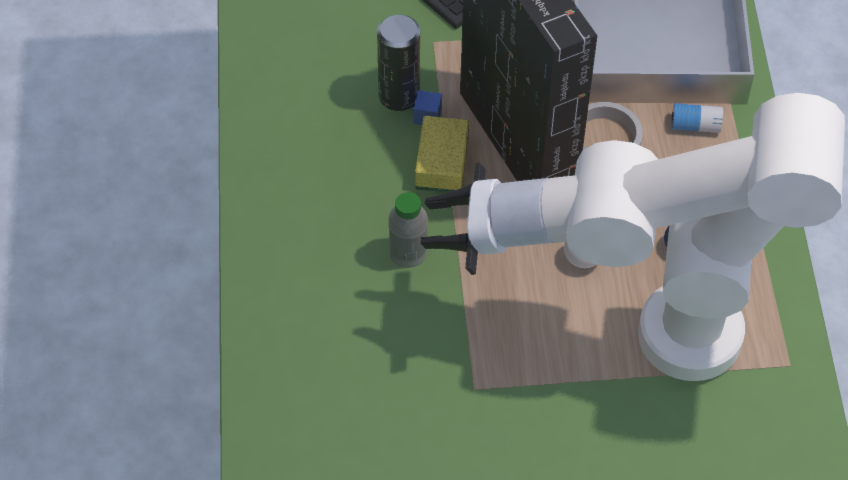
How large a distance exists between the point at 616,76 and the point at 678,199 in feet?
1.489

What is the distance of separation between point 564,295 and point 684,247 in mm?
245

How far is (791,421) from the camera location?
2.108m

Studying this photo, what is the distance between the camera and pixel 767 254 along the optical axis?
2.236m

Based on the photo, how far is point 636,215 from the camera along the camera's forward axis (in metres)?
1.916

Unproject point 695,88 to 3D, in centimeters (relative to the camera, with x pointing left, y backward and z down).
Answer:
(-34.4, -233.8, -19.2)

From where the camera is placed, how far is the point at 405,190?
2286 millimetres

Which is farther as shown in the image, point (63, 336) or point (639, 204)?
point (63, 336)

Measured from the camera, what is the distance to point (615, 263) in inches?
77.74

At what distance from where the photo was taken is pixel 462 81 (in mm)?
2341

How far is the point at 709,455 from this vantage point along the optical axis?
2.084 m

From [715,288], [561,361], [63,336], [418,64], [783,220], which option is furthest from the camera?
[63,336]

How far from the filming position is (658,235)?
88.56 inches

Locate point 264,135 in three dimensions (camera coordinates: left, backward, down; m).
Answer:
(0.202, -2.333, -0.132)

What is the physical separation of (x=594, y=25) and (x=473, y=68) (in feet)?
0.763

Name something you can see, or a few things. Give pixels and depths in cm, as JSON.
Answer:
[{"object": "block", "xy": [426, 106], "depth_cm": 231.9}, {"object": "box", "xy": [529, 81], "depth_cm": 211.5}]

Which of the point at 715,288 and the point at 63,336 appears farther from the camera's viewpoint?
the point at 63,336

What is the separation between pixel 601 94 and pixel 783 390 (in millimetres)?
461
